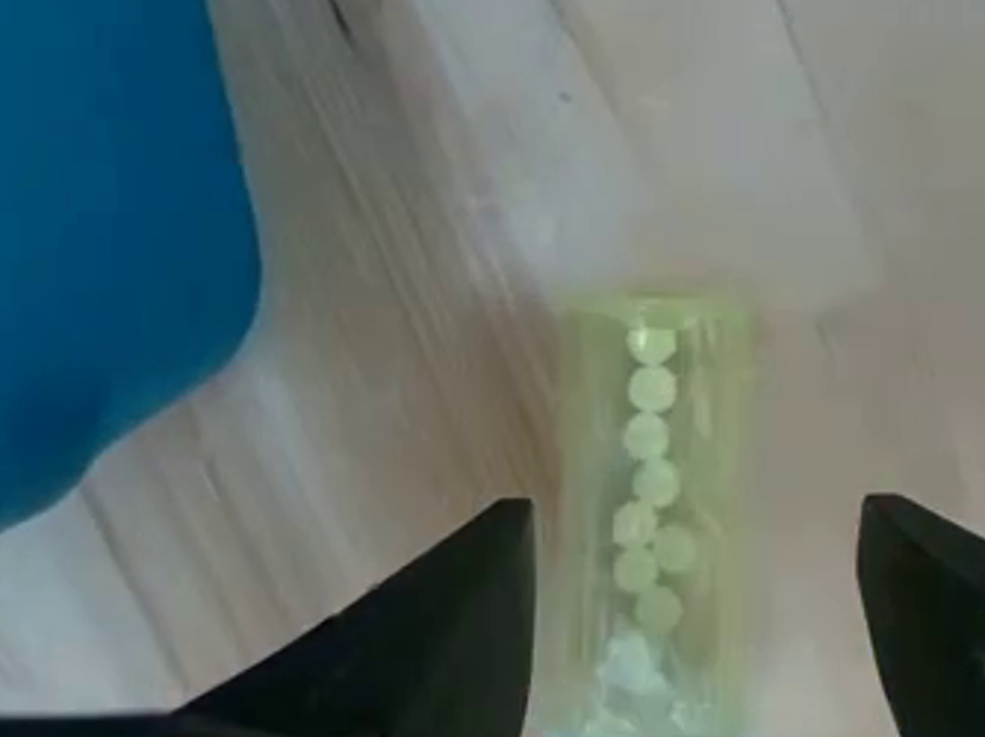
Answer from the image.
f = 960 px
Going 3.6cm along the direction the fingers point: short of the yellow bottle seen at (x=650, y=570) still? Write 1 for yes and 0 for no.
0
